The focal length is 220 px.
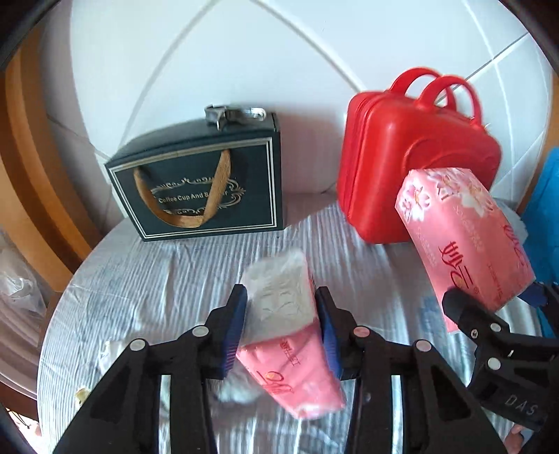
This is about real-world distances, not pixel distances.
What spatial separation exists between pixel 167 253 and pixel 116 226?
0.217 meters

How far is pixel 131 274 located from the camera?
12.89 inches

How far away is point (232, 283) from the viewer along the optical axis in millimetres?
321

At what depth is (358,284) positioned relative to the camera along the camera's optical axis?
0.315 m

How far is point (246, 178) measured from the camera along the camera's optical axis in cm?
29.8

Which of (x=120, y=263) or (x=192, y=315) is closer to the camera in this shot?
(x=192, y=315)

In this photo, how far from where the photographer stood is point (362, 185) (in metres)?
0.277

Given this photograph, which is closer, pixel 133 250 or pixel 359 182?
pixel 359 182

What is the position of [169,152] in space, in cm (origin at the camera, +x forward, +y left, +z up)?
(25.9, 15.5, 11.8)

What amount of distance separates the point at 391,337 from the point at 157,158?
0.421 meters

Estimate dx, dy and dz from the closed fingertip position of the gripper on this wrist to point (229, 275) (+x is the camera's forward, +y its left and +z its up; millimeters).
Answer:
(200, 80, -27)

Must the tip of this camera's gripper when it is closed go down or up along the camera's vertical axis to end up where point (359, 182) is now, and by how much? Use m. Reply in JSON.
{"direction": "up", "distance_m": 0.110}

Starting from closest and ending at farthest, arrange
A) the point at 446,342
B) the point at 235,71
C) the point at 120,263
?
the point at 446,342 → the point at 235,71 → the point at 120,263

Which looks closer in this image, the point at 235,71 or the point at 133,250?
the point at 235,71

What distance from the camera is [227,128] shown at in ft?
0.890

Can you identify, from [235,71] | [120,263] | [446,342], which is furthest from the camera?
[120,263]

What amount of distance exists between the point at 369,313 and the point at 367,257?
105 millimetres

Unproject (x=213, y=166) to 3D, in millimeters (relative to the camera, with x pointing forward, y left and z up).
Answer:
(280, 92, 97)

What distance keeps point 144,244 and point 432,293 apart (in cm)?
55.3

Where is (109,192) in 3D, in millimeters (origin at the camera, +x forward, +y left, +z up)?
(418, 439, 112)

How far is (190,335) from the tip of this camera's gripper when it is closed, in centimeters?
6.8

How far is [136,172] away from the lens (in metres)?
0.268

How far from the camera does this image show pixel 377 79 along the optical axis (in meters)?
0.278

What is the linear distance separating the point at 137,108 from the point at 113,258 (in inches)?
12.25

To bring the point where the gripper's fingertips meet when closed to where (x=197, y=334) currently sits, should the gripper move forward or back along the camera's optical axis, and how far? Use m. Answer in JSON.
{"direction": "back", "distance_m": 0.056}

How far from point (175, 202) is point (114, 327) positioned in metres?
0.236

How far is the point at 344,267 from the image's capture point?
1.114ft
